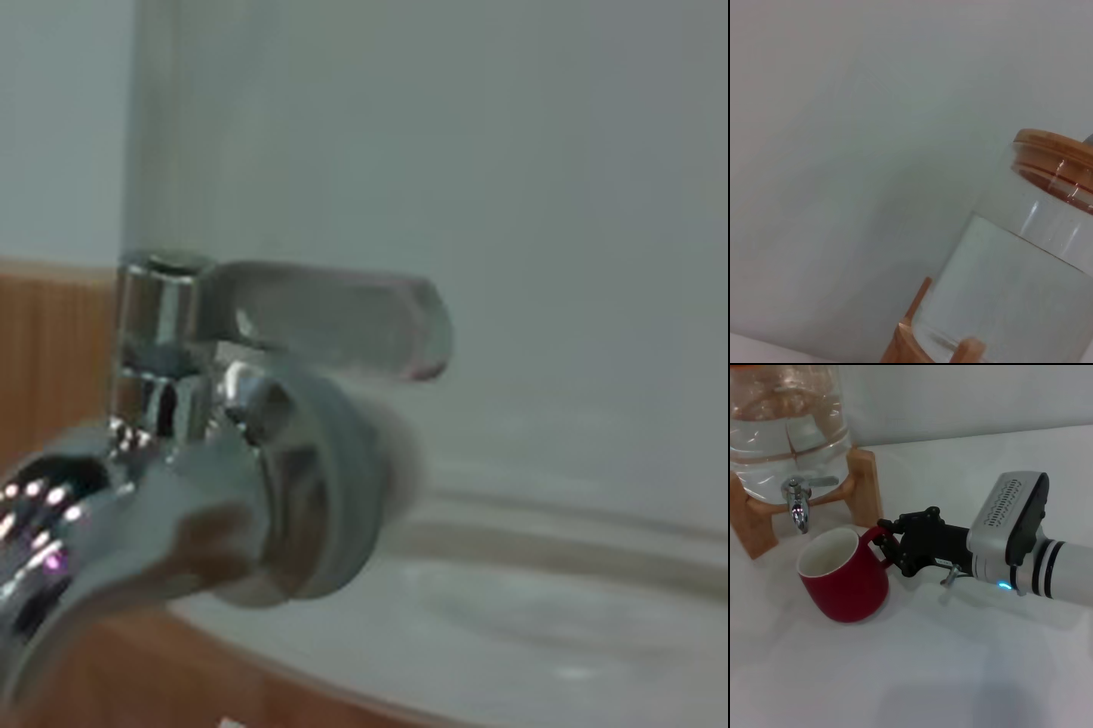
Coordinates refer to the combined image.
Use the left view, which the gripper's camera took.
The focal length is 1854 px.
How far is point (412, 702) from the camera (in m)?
0.251
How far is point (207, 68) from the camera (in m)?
0.254
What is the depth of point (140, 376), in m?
0.231
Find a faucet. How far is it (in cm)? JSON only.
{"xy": [140, 514], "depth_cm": 23.0}
